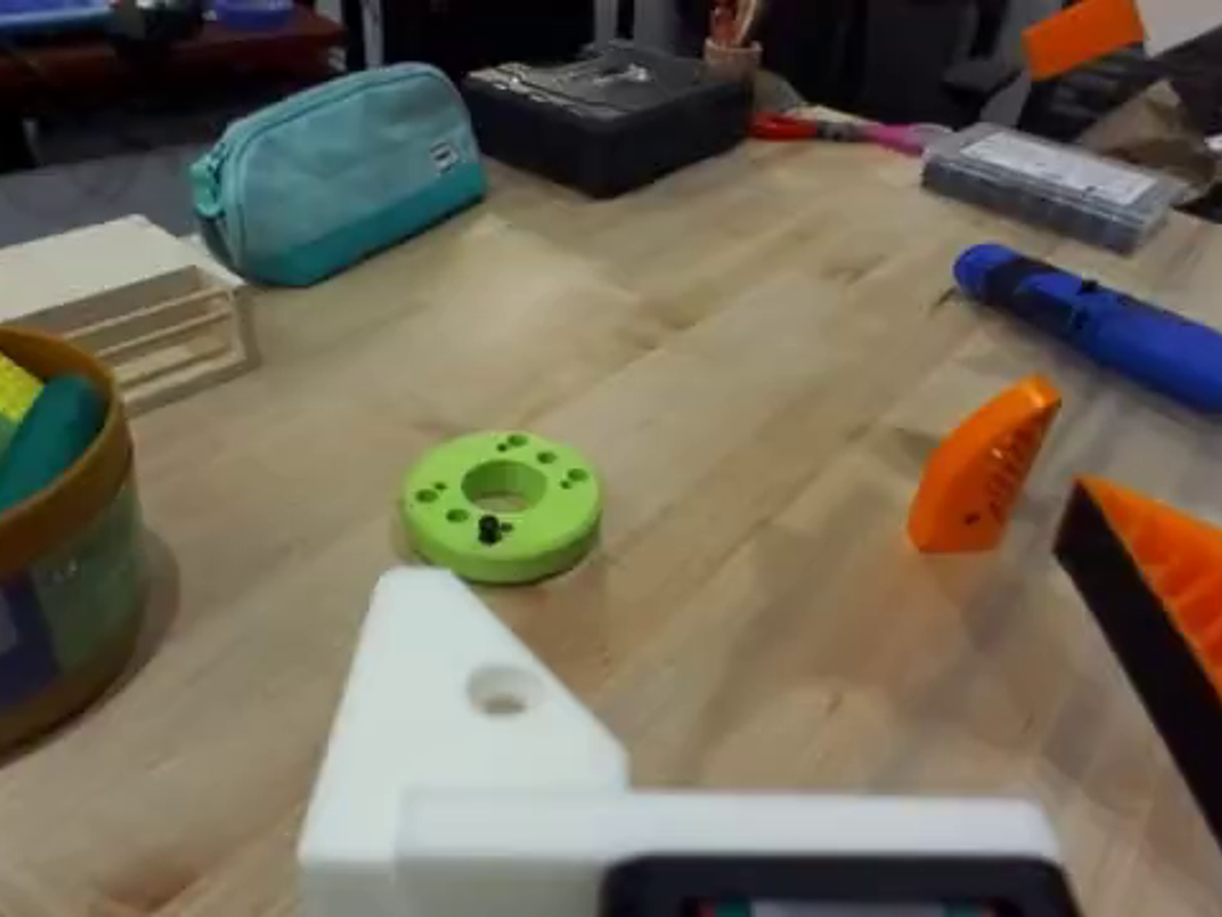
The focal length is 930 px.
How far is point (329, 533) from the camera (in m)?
0.41
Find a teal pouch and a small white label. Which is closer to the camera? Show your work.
Teal pouch: pixel (332, 174), depth ≈ 59.4 cm
Small white label: pixel (1050, 164), depth ≈ 81.4 cm
Compare the depths: 59.4 < 81.4
Answer: teal pouch
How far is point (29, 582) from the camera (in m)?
0.28
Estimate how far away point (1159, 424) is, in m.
0.55
